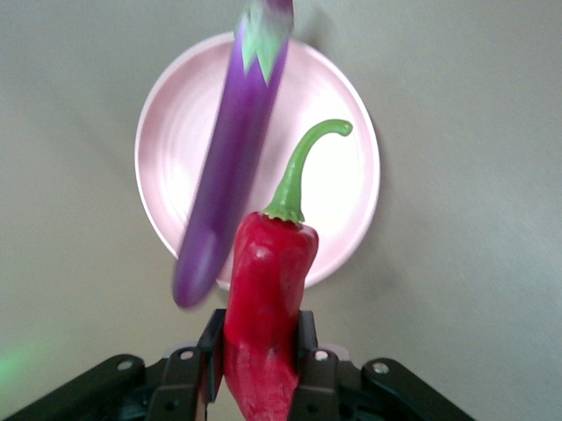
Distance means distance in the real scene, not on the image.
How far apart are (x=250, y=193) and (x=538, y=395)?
0.28 meters

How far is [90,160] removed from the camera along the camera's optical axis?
331 mm

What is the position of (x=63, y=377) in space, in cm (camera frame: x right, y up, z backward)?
(-26.6, -19.8, -40.8)

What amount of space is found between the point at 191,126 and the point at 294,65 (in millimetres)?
100

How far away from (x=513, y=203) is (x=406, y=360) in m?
0.15

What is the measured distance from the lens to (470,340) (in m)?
0.27

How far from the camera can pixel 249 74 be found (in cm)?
21.1

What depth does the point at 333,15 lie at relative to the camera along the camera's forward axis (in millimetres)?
249

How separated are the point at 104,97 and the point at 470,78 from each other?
306mm

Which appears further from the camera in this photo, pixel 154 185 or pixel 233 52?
pixel 154 185

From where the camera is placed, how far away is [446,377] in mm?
283

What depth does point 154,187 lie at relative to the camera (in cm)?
29.9

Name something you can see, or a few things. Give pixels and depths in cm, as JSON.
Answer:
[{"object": "eggplant", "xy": [224, 167], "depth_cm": 23.8}, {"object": "pink plate", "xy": [347, 188], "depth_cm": 26.3}, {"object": "chili", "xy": [264, 307], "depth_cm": 12.8}]

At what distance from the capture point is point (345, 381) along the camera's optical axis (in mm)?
110

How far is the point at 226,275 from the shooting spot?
28.8 cm

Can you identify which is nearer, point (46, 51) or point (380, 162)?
point (380, 162)

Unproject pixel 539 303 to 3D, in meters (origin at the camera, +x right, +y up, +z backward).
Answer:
(0.191, -0.067, -0.252)

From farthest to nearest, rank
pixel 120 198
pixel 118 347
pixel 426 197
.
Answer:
pixel 118 347, pixel 120 198, pixel 426 197
